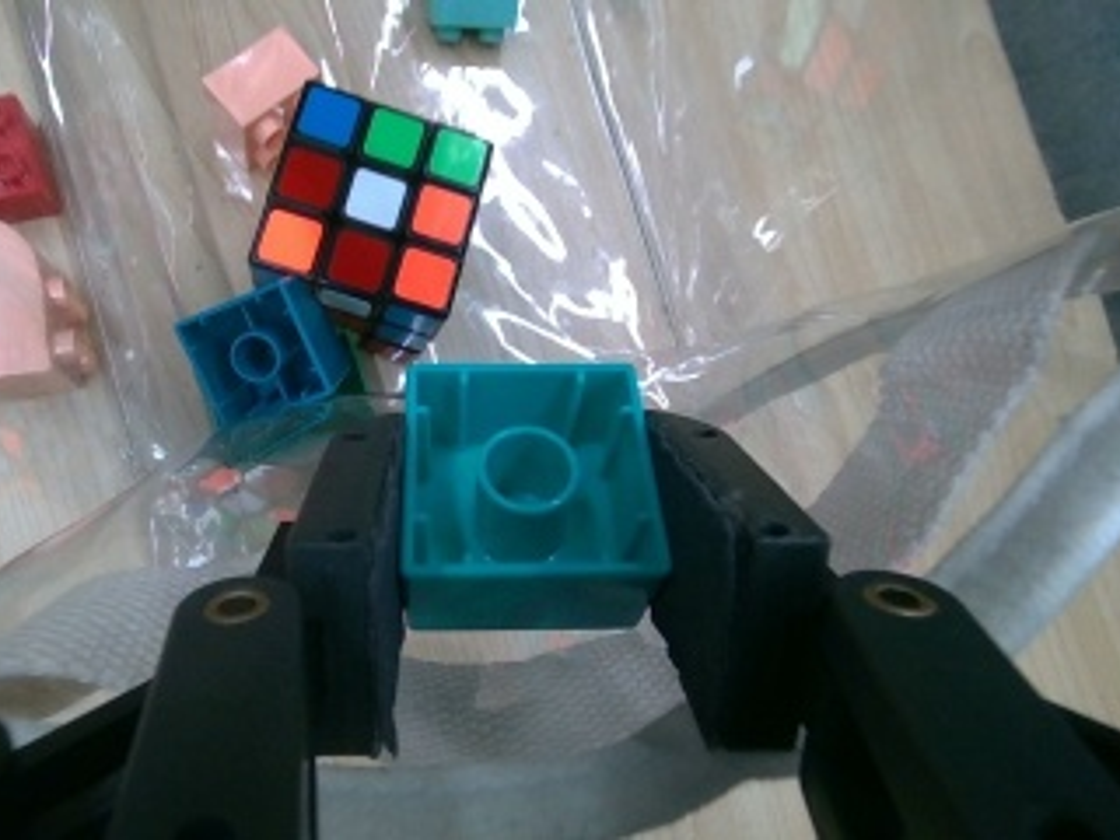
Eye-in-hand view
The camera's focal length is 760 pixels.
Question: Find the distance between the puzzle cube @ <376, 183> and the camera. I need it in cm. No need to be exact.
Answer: Around 21 centimetres

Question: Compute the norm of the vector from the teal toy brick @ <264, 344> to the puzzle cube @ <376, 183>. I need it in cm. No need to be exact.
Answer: Around 5 centimetres

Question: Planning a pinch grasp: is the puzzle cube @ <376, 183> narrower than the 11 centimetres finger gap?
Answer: Yep

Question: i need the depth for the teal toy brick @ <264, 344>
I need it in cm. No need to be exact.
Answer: Around 20 centimetres

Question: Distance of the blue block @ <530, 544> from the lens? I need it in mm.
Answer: Around 90 millimetres

